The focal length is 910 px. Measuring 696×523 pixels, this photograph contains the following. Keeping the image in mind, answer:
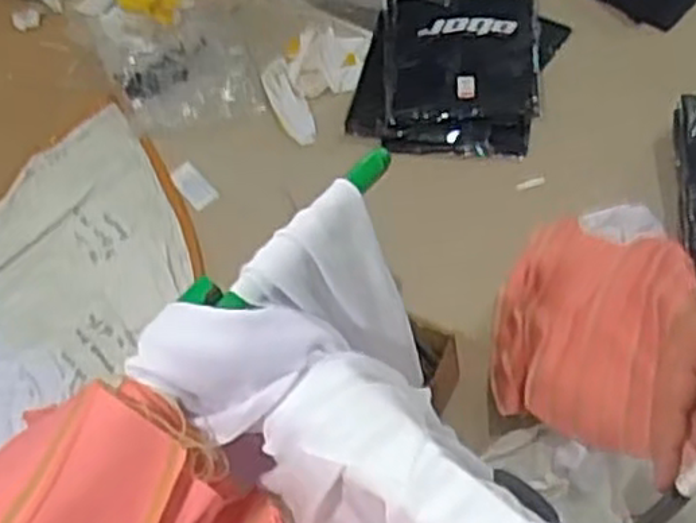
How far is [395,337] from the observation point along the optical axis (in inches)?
31.30

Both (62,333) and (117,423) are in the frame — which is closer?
(117,423)

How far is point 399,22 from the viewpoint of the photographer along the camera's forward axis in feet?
6.06

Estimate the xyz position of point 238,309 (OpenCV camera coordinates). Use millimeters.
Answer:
(-75, 33, 630)

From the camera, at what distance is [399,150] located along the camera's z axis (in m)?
1.76

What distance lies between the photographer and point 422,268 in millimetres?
1701

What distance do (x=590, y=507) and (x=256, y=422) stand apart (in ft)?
2.82

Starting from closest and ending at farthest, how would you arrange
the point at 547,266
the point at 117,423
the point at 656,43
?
the point at 117,423 < the point at 547,266 < the point at 656,43

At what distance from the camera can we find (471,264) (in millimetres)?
1731

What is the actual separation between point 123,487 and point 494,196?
4.000 ft

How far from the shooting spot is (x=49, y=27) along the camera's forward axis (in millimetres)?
1945

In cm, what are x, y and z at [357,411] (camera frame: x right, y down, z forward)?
(0.6, 10.0, 61.1)

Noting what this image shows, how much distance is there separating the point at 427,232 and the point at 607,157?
0.40 m

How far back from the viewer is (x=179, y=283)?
5.544 feet

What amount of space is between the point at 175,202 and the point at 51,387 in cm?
42.5

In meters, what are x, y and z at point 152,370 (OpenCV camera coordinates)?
(-0.129, 0.072, 0.606)

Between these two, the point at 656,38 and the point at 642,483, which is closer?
the point at 642,483

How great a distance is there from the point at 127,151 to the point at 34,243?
0.833 feet

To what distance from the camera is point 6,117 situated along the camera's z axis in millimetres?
1898

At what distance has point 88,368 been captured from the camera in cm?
157.2

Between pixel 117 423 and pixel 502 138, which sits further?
pixel 502 138

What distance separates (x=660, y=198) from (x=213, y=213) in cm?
87.0

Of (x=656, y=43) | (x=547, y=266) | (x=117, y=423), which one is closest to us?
(x=117, y=423)
